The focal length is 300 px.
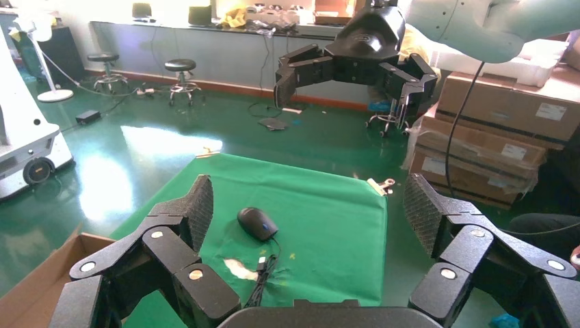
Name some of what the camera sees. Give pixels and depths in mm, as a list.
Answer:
- mouse (257, 223): 658 mm

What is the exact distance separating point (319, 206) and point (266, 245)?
0.180 m

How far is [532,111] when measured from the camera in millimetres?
1667

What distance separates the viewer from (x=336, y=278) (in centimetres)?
58.6

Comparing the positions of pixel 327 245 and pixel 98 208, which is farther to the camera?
pixel 98 208

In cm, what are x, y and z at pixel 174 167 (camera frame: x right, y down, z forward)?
(-101.0, -0.5, 257.3)

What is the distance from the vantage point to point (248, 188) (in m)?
0.805

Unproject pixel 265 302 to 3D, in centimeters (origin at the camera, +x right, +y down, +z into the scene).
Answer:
(-4.5, 24.4, 53.7)

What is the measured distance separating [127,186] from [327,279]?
221.3cm

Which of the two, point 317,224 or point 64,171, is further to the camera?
point 64,171

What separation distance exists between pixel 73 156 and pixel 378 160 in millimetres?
2734

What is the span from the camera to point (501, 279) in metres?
0.099

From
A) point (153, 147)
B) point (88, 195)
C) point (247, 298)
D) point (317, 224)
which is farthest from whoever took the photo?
point (153, 147)

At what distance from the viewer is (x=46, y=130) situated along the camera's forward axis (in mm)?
2313

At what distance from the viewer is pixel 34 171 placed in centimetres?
223.3

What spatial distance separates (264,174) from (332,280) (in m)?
0.376

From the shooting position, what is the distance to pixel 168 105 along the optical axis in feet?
11.948

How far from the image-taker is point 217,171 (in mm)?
859
